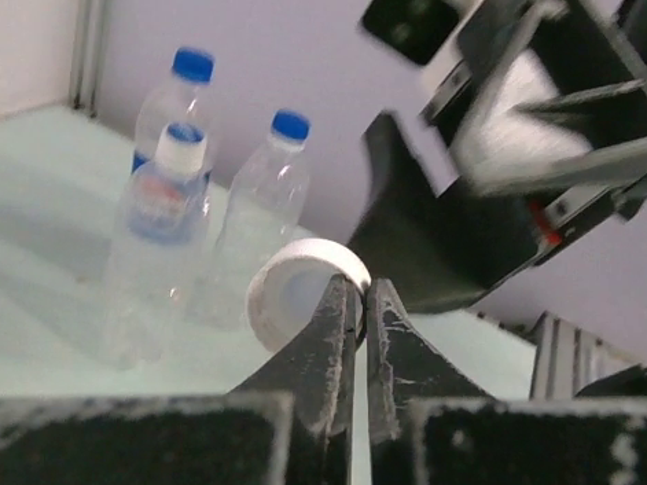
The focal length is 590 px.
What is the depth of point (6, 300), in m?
0.493
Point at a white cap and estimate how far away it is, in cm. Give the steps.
Location: (182, 140)
Edge pixels: (180, 122), (180, 173)
Size in pixels = 173 - 122 = 51 px
Real size ≈ 3.4 cm
Distance from the camera = focal length · real size / size in pixels = 590 · 3.4 / 51 = 39.3 cm
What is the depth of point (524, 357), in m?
0.687
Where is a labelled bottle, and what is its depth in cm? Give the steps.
Location: (161, 220)
Edge pixels: (113, 237), (203, 255)
Size in pixels = √((203 - 113)² + (255 - 237)²) = 92 px
Real size ≈ 6.8 cm
Distance from the camera = focal length · real size / size in pixels = 590 · 6.8 / 92 = 43.6 cm
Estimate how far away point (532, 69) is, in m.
0.188
